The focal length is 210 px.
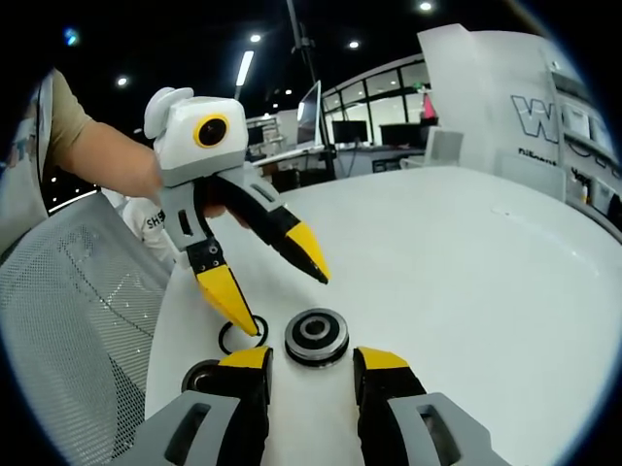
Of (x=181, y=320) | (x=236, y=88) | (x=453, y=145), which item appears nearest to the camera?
(x=181, y=320)

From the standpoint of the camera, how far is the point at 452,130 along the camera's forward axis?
1120mm

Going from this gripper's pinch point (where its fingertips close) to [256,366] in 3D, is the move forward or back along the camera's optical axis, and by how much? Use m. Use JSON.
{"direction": "back", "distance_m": 0.043}

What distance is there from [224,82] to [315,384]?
150.03 inches

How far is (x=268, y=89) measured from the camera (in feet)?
2.32

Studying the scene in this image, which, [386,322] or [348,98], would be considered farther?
[348,98]

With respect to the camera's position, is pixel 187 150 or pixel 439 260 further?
pixel 439 260

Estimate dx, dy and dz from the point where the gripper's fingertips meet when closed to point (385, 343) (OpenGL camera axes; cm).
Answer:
(4.7, -0.7, -0.2)

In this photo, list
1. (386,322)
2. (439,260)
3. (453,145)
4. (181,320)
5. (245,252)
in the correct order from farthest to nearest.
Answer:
(453,145), (245,252), (439,260), (181,320), (386,322)

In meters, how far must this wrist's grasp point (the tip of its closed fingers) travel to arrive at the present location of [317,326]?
0.009

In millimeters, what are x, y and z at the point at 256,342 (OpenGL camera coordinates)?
(-45, -75, -143)

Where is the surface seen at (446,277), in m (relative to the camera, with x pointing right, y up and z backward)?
(0.133, -0.031, -0.173)

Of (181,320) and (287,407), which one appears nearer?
(287,407)

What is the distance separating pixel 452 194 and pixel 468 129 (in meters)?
1.77

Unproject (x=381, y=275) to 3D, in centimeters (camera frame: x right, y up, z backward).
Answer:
(6.7, -2.9, -19.5)

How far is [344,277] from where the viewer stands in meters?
0.20

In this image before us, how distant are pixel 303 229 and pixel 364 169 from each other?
1929 millimetres

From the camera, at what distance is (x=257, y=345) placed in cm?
14.0

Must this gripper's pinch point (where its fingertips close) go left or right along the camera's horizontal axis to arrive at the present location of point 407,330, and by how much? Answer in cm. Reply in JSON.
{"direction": "right", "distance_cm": 6.6}

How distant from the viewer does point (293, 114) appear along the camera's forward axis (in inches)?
152.82

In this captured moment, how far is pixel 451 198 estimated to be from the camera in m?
0.38

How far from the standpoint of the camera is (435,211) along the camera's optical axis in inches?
12.64

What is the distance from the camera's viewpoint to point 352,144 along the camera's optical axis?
2204 millimetres

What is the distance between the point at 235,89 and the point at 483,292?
13.323ft

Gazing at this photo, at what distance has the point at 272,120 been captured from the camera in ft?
12.73

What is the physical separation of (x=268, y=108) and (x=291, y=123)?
2.100ft

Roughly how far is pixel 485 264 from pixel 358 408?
0.668 ft
